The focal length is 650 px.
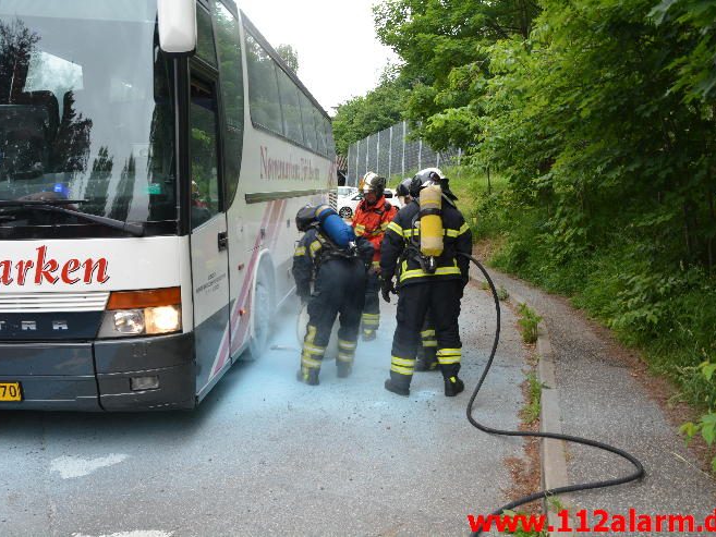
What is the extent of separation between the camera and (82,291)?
387 cm

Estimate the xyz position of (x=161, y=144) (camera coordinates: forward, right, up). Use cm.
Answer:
(394, -120, 76)

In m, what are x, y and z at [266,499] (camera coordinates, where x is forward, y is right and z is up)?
(3.69, -0.52, -1.31)

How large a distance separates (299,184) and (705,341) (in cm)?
525

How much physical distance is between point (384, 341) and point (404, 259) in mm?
2139

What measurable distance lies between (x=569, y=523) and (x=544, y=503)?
314 mm

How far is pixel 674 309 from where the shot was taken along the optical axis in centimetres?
625

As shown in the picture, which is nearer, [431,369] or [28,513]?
[28,513]

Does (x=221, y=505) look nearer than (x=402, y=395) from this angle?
Yes

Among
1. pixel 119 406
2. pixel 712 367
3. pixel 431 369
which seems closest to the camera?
pixel 712 367

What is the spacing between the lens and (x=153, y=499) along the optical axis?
12.1 ft

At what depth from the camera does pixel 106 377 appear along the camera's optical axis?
3.97m

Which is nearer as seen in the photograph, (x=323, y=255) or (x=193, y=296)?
(x=193, y=296)

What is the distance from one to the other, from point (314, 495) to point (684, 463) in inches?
87.4

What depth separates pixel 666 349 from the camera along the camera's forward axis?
605 cm

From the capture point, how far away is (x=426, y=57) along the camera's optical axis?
52.8ft

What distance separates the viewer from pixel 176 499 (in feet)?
12.1

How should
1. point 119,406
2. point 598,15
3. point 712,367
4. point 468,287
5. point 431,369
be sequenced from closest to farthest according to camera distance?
point 712,367 → point 119,406 → point 598,15 → point 431,369 → point 468,287

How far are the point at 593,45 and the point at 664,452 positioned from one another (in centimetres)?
347

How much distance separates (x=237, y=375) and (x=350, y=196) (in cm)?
2202

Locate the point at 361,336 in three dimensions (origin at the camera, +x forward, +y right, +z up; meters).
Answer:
(7.53, 0.04, -0.78)

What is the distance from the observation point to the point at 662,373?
565cm

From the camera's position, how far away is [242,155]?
558 cm
